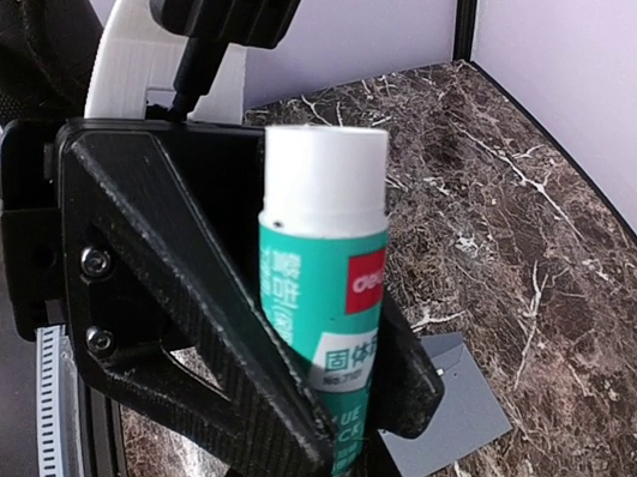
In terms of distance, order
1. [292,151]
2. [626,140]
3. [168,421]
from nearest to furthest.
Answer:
[292,151] < [168,421] < [626,140]

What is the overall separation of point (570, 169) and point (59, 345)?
2.573 feet

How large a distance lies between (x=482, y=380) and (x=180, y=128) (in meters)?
0.404

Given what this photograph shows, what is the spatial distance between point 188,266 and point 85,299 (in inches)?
1.53

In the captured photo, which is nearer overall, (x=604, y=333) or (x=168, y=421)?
(x=168, y=421)

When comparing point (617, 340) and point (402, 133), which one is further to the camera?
point (402, 133)

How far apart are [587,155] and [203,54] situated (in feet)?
2.132

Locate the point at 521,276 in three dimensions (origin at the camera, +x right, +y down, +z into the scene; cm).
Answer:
(24.9, 4.8, 46.3)

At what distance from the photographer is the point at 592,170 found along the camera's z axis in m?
0.549

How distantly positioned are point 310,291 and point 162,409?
0.047m

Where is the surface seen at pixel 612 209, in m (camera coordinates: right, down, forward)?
(0.440, -0.040, 0.507)

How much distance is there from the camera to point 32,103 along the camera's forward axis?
128mm

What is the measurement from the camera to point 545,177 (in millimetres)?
550

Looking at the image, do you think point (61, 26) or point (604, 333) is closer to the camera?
point (61, 26)

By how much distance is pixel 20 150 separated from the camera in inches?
3.43

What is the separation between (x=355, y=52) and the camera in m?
0.739

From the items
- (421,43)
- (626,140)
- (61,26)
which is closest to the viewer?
(61,26)

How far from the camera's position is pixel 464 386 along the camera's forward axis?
39.5 centimetres

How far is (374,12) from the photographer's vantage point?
686 mm

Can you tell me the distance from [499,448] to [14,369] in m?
0.604

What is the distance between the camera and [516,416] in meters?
0.368

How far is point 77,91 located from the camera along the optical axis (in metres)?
0.131

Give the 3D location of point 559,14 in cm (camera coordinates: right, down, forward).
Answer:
(38.0, -34.4, 50.0)
